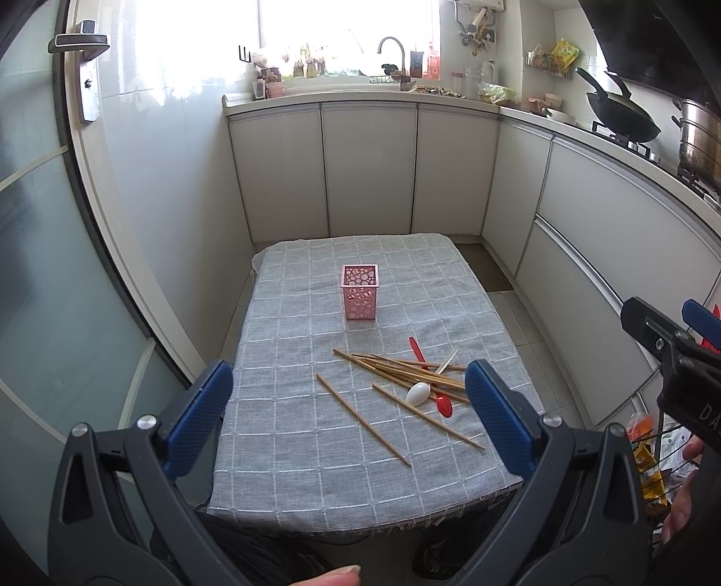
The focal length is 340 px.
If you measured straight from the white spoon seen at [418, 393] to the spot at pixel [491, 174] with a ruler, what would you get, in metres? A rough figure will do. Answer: approx 1.11 m
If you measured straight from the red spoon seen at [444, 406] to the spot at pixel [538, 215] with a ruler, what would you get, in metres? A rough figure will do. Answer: approx 0.81 m
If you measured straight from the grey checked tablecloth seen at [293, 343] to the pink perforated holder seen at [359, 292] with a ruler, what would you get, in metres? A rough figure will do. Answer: approx 0.17 m
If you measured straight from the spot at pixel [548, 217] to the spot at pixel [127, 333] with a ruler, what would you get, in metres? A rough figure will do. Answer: approx 1.19 m
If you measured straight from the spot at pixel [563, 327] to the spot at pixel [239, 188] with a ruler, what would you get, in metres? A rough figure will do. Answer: approx 1.38 m
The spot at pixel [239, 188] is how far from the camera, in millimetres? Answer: 1114 mm.
